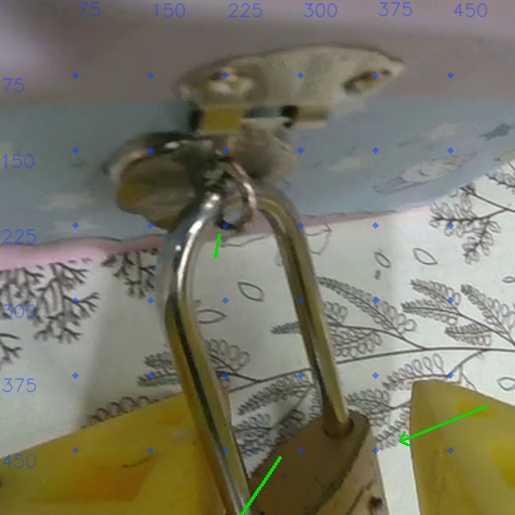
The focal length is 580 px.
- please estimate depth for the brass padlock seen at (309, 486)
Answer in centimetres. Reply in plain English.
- As far as I can tell, the brass padlock seen at (309, 486) is 8.8 cm from the camera.
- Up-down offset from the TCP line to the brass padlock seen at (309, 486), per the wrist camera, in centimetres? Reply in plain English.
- The vertical component of the brass padlock seen at (309, 486)'s offset from the gripper axis, in the wrist image, is 0.6 cm down.
